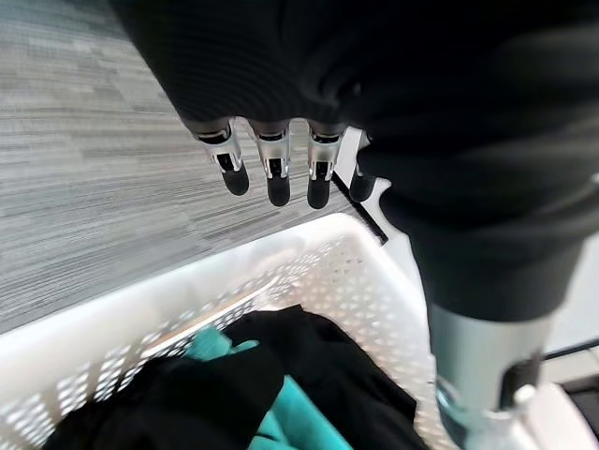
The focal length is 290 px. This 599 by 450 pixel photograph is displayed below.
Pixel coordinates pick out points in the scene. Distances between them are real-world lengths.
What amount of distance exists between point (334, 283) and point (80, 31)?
1.201m

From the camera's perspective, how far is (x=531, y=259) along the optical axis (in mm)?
52

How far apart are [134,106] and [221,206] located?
39.9cm

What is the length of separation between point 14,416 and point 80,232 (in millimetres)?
625

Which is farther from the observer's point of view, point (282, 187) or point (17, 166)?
point (17, 166)

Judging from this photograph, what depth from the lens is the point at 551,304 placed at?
2.33 inches

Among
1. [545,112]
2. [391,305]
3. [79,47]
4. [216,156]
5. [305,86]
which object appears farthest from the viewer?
[79,47]

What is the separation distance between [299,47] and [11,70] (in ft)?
3.397

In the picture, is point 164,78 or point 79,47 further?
point 79,47

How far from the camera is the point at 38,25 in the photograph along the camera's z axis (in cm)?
81.0

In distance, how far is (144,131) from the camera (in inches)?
33.74

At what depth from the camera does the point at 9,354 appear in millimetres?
95

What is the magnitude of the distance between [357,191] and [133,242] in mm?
669

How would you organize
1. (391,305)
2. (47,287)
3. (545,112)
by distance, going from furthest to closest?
1. (47,287)
2. (391,305)
3. (545,112)

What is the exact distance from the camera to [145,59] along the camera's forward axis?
6.5cm

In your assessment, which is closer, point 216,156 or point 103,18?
point 216,156

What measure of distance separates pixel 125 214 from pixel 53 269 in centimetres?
19.3

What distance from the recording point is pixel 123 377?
160 millimetres

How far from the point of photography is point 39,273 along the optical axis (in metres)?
0.529

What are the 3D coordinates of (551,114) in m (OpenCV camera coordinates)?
(0.036, -0.019, 0.043)

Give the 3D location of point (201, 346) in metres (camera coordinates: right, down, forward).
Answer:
(-0.065, 0.064, 0.181)

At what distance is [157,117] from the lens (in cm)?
91.8

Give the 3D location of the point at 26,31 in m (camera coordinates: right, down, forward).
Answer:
(-0.768, -0.578, 0.775)
